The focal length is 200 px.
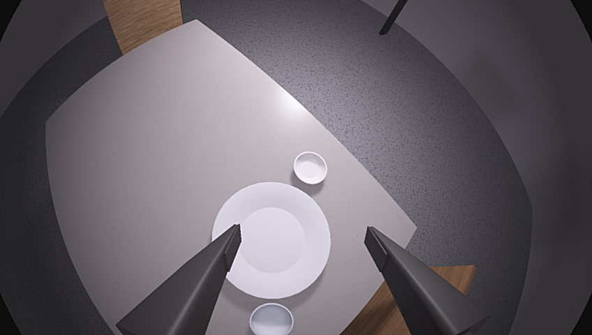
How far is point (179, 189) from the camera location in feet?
1.31

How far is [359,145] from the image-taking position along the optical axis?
1.53 m

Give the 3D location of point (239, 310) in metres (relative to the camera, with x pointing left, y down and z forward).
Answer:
(0.118, 0.299, 0.334)

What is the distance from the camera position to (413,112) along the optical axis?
1.91 metres

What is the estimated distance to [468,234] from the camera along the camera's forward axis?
1.49 meters

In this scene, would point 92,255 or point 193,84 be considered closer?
point 92,255

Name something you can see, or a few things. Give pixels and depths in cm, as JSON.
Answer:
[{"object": "bowl", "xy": [271, 319], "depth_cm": 33.6}, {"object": "plate", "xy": [275, 239], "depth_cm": 40.6}]

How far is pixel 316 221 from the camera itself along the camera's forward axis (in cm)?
42.9

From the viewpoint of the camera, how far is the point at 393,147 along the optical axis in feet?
5.32

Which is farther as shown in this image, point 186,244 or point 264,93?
point 264,93

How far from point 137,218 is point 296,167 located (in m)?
0.40

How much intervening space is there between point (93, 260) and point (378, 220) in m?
0.75

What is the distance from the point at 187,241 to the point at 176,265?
60mm

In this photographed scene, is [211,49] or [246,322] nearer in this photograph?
[246,322]

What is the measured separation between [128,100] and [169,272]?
0.51m

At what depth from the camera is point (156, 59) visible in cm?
51.8

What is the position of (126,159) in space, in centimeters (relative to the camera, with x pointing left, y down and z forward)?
(43.7, -2.1, 38.6)

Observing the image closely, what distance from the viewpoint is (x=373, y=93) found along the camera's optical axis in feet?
6.02
